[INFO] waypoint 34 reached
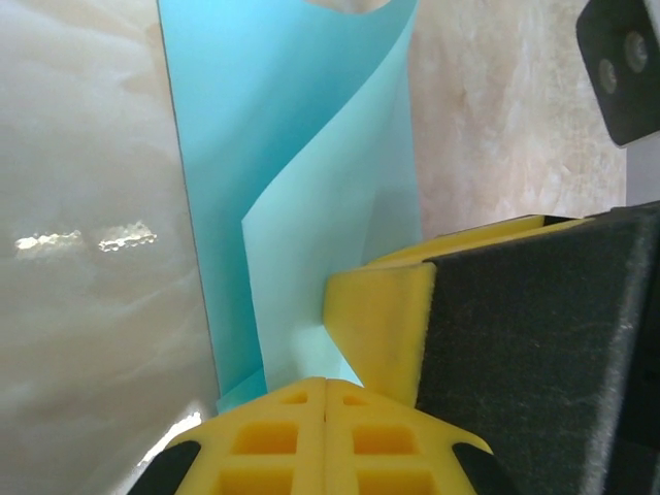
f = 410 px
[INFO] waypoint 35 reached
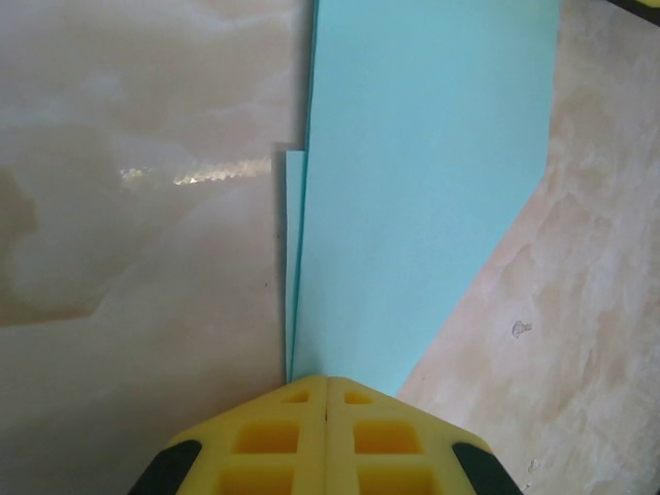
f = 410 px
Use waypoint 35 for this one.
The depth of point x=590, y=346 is 18.9 centimeters.
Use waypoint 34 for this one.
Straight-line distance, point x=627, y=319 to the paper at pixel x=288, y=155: 8.4 centimeters.
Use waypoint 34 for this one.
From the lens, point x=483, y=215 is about 20.0 centimeters away.
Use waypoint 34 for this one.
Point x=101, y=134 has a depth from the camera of 7.9 centimeters.
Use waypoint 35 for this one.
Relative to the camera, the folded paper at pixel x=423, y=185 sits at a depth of 10.4 centimeters.
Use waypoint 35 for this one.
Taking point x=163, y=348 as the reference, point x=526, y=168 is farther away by 6.0 centimeters.
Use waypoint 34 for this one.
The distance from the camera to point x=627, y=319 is 6.1 centimeters.
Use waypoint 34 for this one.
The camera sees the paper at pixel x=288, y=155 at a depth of 11.1 centimeters.
